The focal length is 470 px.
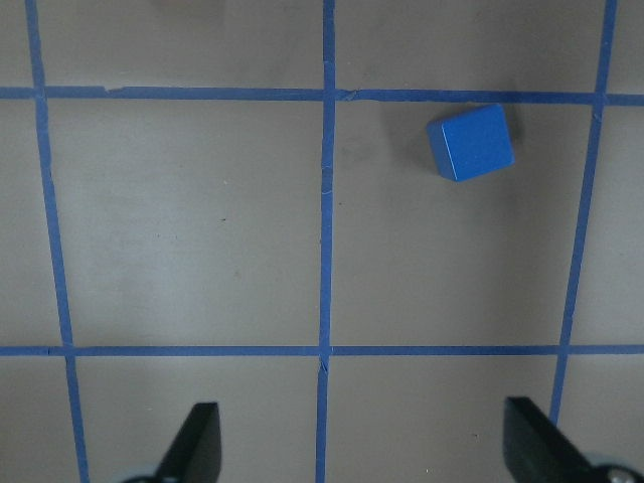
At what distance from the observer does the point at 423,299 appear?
1.473 feet

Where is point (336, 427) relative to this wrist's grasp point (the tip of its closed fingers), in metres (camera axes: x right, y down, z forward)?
(0.001, 0.132, 0.318)

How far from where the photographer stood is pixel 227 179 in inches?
16.42

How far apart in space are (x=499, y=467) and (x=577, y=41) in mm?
423

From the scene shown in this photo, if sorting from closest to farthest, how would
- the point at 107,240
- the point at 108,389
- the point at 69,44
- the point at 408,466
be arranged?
1. the point at 69,44
2. the point at 107,240
3. the point at 108,389
4. the point at 408,466

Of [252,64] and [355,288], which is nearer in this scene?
[252,64]

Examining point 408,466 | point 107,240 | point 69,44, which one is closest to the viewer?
point 69,44

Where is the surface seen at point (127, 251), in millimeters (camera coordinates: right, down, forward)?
(-181, 9, 430)

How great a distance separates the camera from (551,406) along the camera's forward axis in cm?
48.0

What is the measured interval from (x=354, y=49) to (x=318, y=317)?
0.24 meters

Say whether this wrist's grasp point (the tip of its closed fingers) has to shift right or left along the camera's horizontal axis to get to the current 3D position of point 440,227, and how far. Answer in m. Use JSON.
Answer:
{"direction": "right", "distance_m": 0.096}

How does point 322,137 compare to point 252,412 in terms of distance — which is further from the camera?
point 252,412

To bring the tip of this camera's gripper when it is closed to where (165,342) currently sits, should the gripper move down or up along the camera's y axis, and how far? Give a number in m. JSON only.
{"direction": "down", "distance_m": 0.040}

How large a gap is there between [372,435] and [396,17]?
1.303 ft

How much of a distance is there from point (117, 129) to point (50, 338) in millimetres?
212

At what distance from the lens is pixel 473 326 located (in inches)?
18.00

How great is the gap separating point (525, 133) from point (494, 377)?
0.24 metres

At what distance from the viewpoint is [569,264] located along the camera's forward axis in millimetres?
445

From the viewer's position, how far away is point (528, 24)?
0.39 m

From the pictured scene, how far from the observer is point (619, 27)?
397 millimetres

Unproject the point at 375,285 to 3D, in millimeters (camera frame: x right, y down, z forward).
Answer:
(49, 42, 444)

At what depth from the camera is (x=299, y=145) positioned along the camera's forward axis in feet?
1.35

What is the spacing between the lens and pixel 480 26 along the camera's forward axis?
0.39 m

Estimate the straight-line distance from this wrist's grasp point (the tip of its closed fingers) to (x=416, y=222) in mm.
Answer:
291

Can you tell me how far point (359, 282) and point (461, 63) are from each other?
212 millimetres

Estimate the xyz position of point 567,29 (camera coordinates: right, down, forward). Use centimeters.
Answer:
(20.6, -18.0, 39.6)
